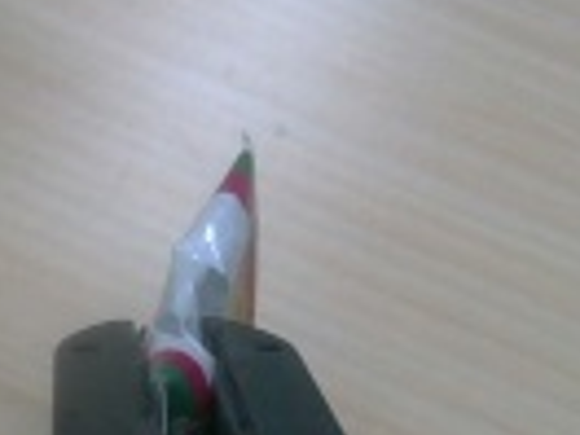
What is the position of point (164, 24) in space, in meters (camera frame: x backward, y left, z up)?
(-0.273, 0.036, 0.054)

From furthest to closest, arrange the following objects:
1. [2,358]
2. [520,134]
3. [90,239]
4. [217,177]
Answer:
[520,134] > [217,177] > [90,239] > [2,358]

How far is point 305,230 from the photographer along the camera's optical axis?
9.08 inches

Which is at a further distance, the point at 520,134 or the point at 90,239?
the point at 520,134

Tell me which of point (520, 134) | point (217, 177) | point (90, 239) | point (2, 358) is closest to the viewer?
point (2, 358)

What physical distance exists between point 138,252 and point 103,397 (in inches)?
4.70

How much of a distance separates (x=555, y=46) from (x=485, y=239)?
11.2cm

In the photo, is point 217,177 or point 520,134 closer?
point 217,177

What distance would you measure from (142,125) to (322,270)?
0.058m

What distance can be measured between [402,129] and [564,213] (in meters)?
0.047

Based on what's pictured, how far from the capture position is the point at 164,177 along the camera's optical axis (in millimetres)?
227

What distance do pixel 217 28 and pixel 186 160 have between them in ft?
0.201

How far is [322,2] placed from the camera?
1.021 ft

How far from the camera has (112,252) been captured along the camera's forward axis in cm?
20.3

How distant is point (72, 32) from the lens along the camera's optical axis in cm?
25.5

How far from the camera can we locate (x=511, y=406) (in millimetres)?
213

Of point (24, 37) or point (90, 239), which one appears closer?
point (90, 239)

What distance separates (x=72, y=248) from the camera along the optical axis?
200 mm

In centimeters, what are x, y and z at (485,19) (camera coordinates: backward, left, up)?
(-33.8, -6.0, 6.2)

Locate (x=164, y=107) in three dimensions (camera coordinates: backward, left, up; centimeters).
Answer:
(-24.6, 3.2, 2.8)

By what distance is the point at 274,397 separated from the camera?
8.9cm

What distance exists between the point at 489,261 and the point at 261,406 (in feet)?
0.546

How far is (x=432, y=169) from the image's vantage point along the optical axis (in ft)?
0.875
